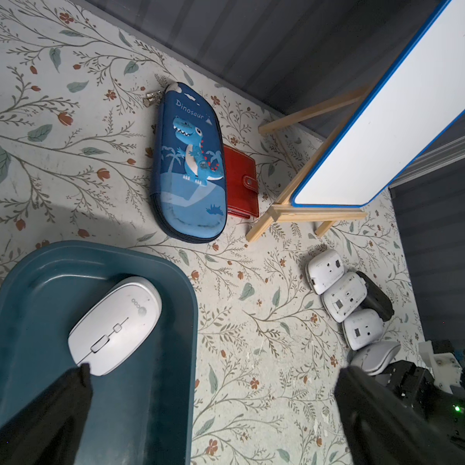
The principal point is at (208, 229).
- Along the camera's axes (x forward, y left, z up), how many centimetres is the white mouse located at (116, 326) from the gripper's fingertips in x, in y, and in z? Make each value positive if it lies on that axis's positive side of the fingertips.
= (15.3, 8.9, -3.4)
